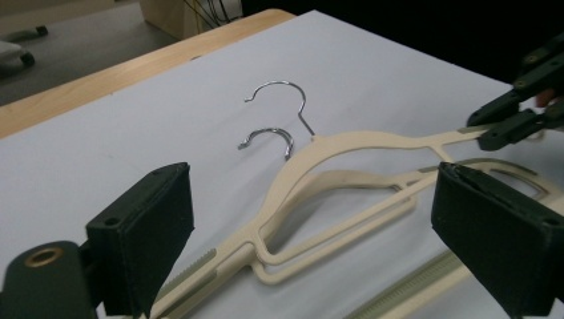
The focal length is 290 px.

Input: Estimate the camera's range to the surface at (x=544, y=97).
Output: 0.243 metres or so.
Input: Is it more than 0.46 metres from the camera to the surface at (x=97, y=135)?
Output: No.
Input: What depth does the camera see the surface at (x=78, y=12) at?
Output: It's 1.135 metres away.
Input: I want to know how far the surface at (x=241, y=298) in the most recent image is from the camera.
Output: 0.199 metres.
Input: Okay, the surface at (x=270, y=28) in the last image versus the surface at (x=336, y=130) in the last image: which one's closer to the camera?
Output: The surface at (x=336, y=130) in the last image is in front.
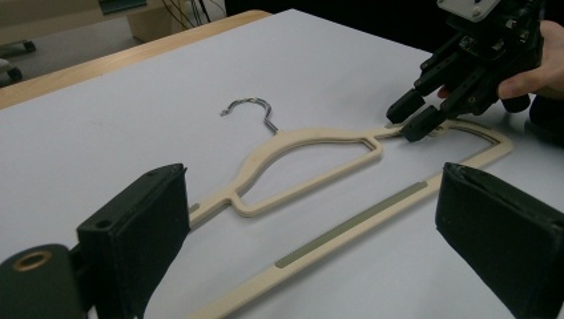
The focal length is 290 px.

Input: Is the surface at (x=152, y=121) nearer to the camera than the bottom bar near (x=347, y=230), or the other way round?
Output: Closer: the bottom bar near (x=347, y=230)
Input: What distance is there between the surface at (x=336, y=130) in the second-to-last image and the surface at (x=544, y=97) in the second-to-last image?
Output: About 0.181 metres, straight-line.
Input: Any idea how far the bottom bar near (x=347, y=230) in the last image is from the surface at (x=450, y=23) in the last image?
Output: I'd say 0.222 metres.
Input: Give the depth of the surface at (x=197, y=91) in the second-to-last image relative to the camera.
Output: The camera is 0.358 metres from the surface at (x=197, y=91) in the second-to-last image.
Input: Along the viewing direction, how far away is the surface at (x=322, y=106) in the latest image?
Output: I'd estimate 0.343 metres.
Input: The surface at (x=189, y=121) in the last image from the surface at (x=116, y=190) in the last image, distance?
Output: They're about 0.104 metres apart.
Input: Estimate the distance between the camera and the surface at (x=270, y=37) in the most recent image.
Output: That's 0.479 metres.
